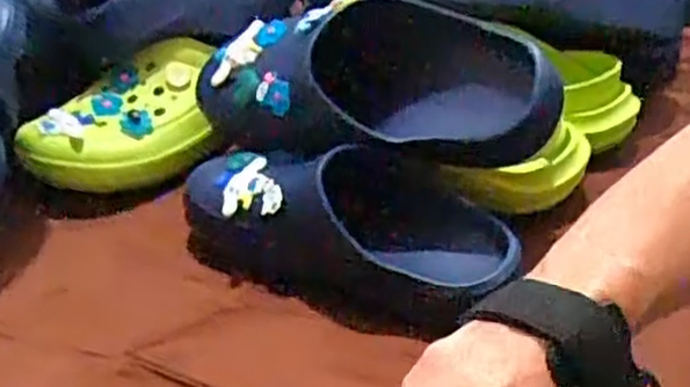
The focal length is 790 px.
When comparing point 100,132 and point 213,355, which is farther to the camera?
point 100,132

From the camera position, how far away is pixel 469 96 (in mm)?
544

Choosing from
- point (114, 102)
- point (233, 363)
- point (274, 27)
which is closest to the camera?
point (233, 363)

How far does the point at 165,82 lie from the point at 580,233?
0.496 metres

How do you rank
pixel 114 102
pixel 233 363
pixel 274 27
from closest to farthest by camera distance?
pixel 233 363 → pixel 274 27 → pixel 114 102

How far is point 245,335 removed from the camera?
0.538 metres

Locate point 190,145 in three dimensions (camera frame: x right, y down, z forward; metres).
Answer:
(-0.125, -0.038, 0.676)

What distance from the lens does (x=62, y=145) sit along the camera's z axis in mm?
662

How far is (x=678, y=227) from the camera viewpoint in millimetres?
276

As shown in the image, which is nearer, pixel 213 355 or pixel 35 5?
pixel 213 355

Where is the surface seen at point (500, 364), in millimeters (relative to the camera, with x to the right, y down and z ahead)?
(52, 58, 259)

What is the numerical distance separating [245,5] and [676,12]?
386 mm

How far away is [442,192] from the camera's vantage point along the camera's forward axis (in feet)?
1.856

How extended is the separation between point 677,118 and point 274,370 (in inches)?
17.01

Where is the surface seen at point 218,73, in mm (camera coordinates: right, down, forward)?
(-98, -94, 652)

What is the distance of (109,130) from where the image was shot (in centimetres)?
67.8

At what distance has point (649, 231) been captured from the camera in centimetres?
27.8

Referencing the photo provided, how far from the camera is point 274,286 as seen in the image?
0.581 metres

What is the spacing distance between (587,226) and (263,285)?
0.329 metres

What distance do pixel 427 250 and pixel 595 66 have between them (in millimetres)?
251

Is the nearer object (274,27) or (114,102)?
(274,27)

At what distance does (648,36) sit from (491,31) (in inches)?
8.17

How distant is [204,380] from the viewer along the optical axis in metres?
0.514
